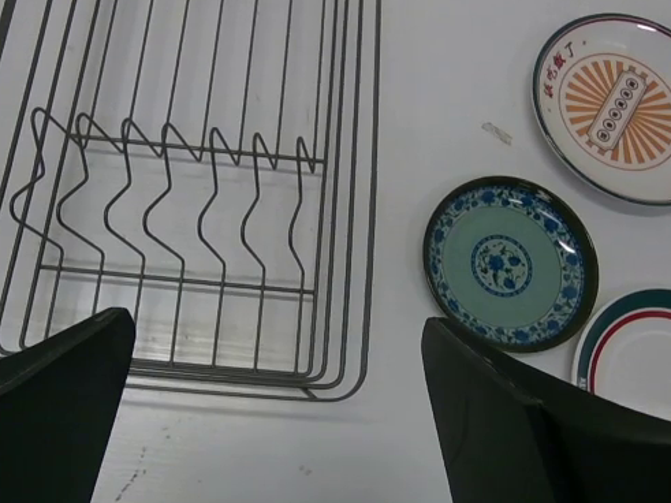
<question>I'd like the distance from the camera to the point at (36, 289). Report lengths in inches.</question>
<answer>15.3 in.</answer>
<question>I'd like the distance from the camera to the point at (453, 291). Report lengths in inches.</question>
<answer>17.5 in.</answer>
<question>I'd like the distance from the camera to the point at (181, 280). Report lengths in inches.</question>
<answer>16.1 in.</answer>
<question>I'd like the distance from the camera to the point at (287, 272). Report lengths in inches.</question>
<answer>17.0 in.</answer>
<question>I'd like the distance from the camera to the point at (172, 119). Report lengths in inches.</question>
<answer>17.7 in.</answer>
